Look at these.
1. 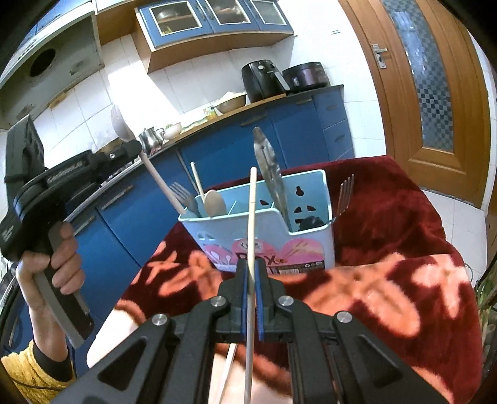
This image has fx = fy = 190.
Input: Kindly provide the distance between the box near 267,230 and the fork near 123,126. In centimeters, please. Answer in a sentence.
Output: The vector from the box near 267,230 to the fork near 123,126 has a length of 20.1cm.
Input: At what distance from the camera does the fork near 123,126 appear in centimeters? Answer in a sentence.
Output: The distance between the lens and the fork near 123,126 is 16.1cm.
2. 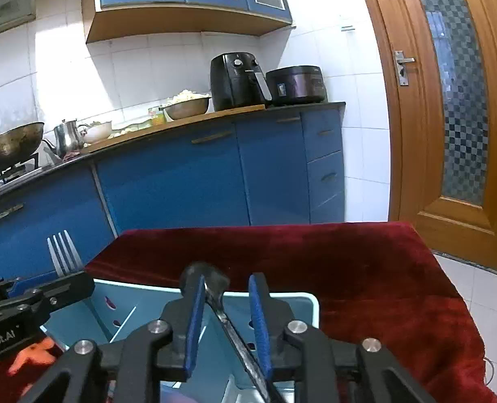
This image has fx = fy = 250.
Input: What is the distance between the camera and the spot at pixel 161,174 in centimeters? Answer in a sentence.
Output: The depth at the spot at pixel 161,174 is 67.0cm.
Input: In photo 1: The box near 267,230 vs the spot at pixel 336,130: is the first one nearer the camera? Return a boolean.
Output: True
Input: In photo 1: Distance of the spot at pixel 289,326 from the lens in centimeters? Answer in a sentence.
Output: The camera's distance to the spot at pixel 289,326 comes out to 6.5cm.
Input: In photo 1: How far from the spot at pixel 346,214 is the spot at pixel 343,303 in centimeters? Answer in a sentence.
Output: Taking depth into account, the spot at pixel 343,303 and the spot at pixel 346,214 are 15.7cm apart.
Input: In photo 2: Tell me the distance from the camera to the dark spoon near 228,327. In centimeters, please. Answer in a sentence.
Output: Along the camera's viewing axis, the dark spoon near 228,327 is 11.3cm out.
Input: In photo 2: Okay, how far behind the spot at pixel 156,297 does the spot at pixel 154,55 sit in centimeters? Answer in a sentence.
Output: The depth offset of the spot at pixel 154,55 relative to the spot at pixel 156,297 is 88.4cm.
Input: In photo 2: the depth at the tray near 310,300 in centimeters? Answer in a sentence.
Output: From the lens, the tray near 310,300 is about 12.1cm away.
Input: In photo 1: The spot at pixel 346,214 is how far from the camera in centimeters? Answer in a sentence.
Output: From the lens, the spot at pixel 346,214 is about 28.3cm away.
